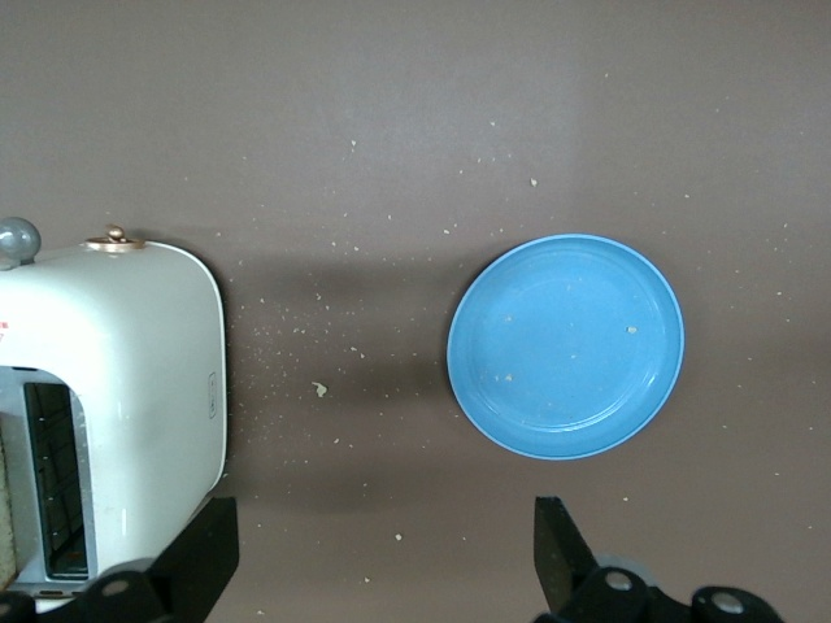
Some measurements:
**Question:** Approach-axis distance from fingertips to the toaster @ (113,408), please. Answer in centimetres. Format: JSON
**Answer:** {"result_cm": 11.7}

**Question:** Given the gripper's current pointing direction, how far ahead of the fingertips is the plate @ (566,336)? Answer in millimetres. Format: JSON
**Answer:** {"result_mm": 276}

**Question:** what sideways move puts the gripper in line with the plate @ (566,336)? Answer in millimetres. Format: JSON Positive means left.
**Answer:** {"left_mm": -137}

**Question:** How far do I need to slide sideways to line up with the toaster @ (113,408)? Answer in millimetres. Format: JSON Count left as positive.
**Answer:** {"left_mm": 162}

